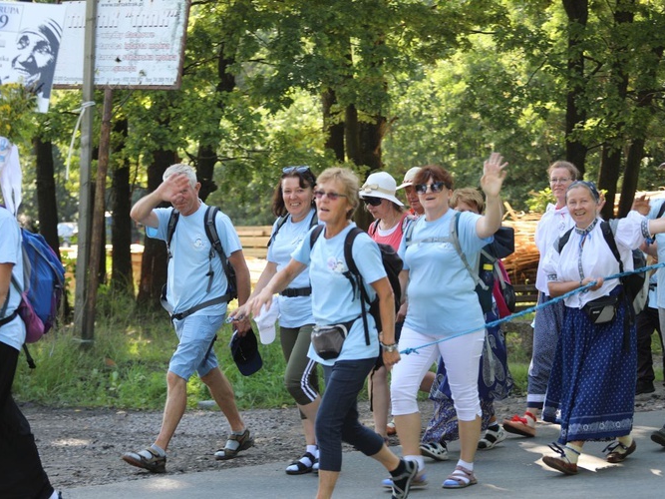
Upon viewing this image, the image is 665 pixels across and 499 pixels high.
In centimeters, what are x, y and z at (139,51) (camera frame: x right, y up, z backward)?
(-193, 197, -2017)

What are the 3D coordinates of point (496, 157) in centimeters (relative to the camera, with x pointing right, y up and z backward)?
(93, 52, -1150)

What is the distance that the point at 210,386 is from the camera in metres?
13.8

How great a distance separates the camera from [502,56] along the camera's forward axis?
145 ft

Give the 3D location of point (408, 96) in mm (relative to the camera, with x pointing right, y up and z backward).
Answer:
(2238, 4521, -59797)

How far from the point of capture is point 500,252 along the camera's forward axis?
11970mm

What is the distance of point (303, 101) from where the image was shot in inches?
2332

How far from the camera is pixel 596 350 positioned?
12660 mm

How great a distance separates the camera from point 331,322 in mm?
10524

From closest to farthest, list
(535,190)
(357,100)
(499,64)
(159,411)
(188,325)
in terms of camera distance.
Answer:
1. (188,325)
2. (159,411)
3. (357,100)
4. (499,64)
5. (535,190)

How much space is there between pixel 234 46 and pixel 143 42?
7.52 meters

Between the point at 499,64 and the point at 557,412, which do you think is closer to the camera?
the point at 557,412

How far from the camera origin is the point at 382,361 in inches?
465

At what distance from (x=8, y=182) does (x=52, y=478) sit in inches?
108

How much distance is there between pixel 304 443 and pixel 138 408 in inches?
122

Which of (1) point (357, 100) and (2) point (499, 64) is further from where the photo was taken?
(2) point (499, 64)

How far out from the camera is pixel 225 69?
2788cm

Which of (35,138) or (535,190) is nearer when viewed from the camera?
(35,138)

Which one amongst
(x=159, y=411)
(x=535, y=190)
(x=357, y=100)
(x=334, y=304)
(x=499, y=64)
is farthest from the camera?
(x=535, y=190)

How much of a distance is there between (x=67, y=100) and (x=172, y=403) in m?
17.1

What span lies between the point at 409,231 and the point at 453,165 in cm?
5155

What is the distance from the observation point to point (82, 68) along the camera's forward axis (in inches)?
818

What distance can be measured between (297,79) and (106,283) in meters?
8.22
